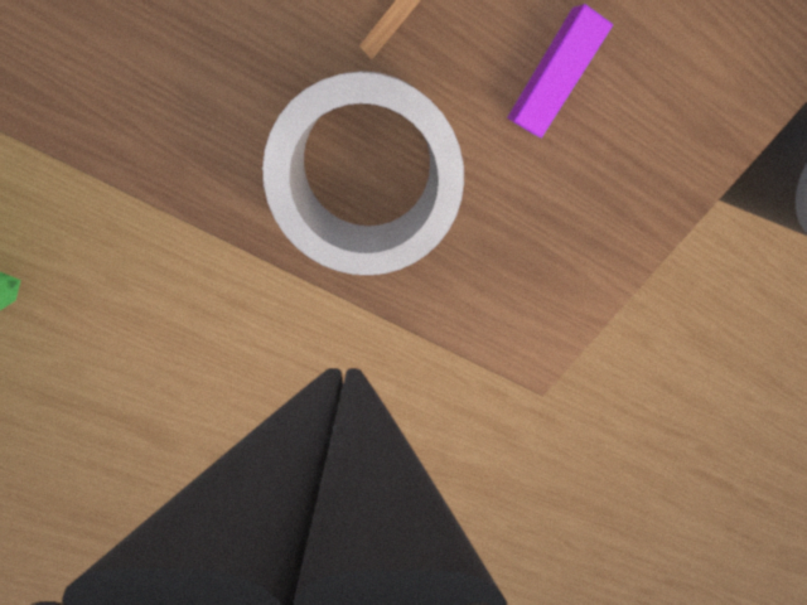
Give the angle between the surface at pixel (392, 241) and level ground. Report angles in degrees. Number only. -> 89
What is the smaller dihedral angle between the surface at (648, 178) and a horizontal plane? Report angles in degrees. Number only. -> 0
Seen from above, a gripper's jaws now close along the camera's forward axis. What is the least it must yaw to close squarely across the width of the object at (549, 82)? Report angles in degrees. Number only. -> 62
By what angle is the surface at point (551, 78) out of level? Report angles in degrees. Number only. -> 1
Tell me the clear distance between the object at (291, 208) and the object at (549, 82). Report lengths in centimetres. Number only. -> 3.5
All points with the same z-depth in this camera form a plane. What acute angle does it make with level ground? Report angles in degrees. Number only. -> 28
